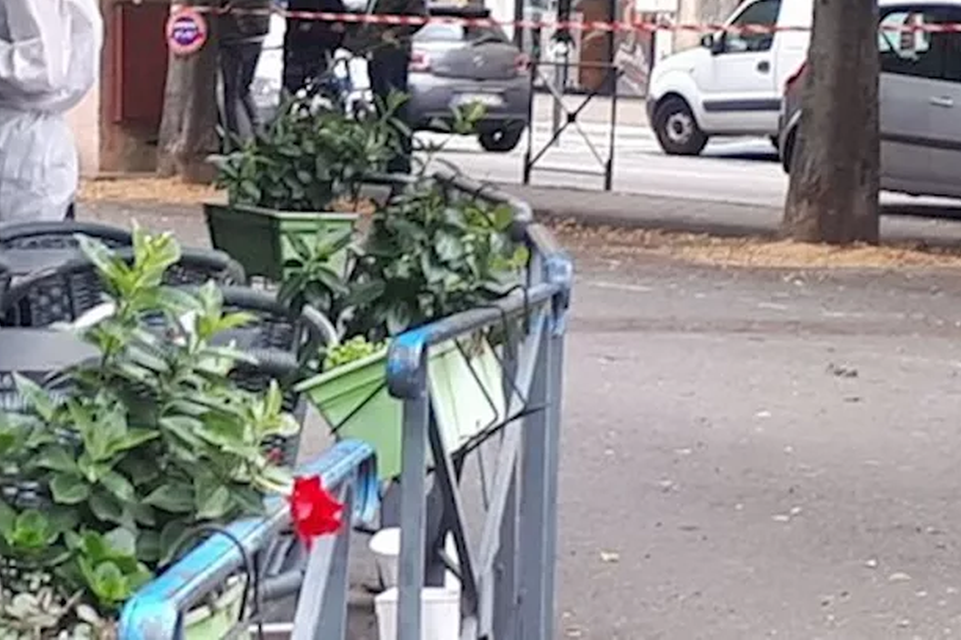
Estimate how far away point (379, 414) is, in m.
5.20
